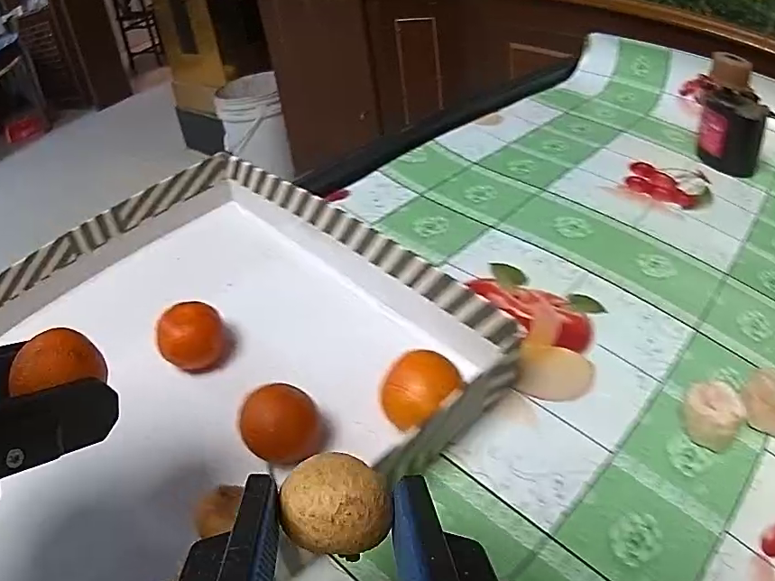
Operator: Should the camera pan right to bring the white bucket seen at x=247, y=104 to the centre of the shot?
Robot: no
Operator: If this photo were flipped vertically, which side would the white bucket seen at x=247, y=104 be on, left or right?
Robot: left
